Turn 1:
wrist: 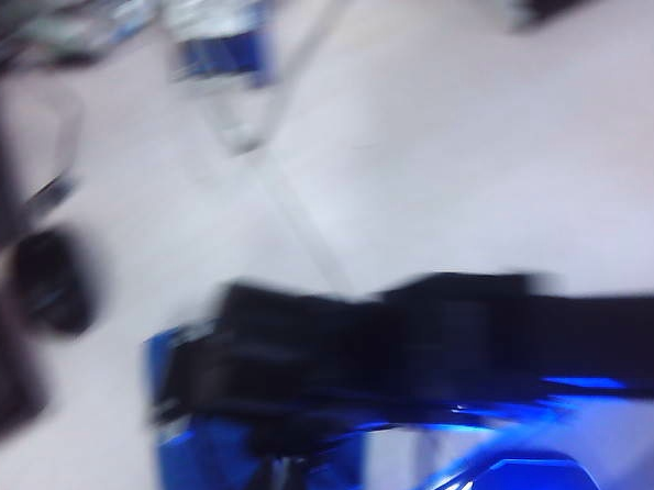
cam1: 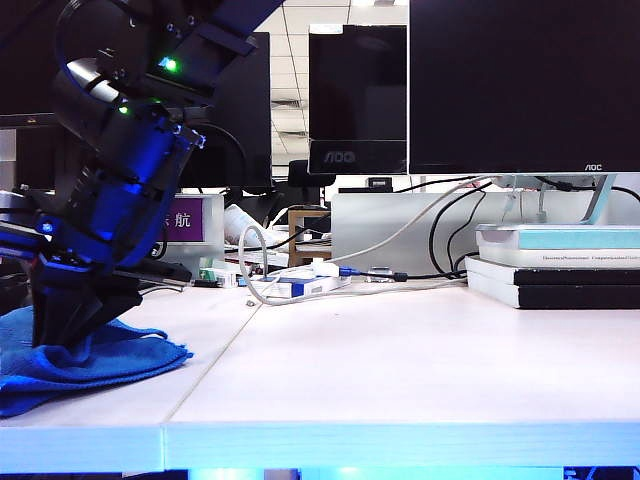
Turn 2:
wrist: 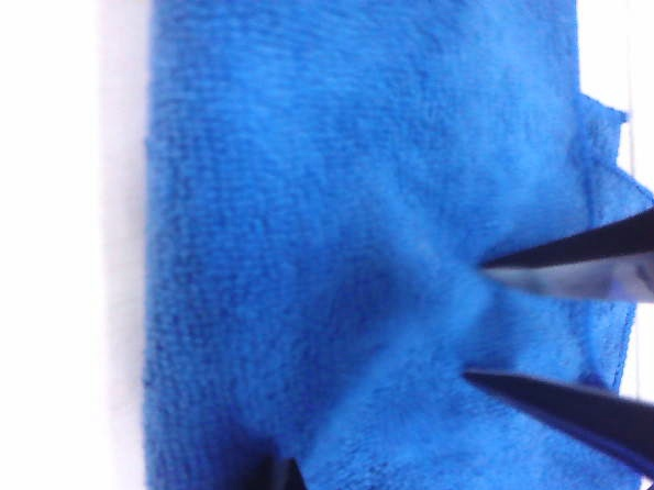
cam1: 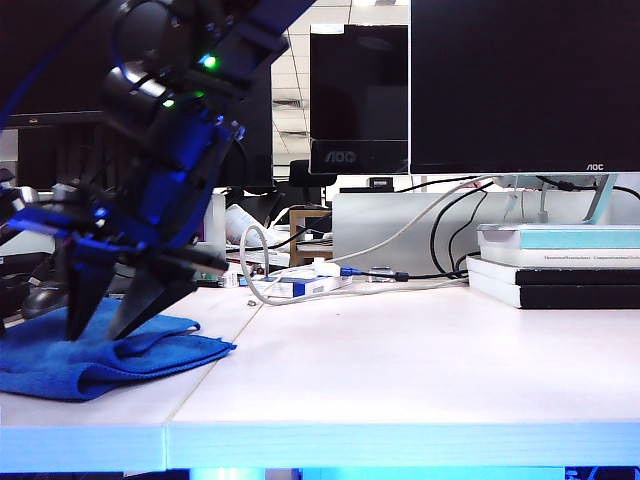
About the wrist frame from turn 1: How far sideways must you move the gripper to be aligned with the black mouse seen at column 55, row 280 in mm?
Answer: left: 231
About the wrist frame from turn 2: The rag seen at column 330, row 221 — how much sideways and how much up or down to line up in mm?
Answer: right: 9 and up: 36
